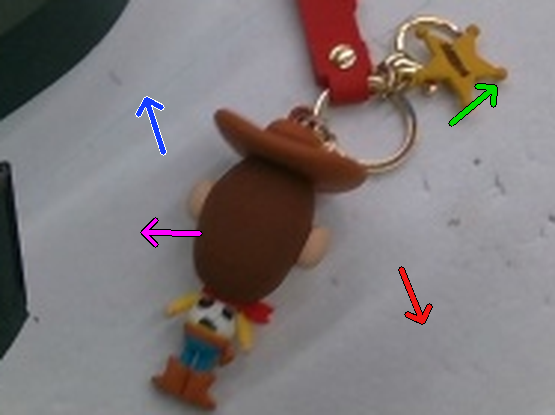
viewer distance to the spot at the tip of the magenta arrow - 0.175 metres.
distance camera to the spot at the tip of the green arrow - 0.196 metres.
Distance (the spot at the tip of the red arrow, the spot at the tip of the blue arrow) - 0.100 metres.
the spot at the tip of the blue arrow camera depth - 0.190 metres.
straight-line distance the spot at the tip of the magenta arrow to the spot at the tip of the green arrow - 0.113 metres.
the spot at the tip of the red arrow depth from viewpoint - 0.170 metres.
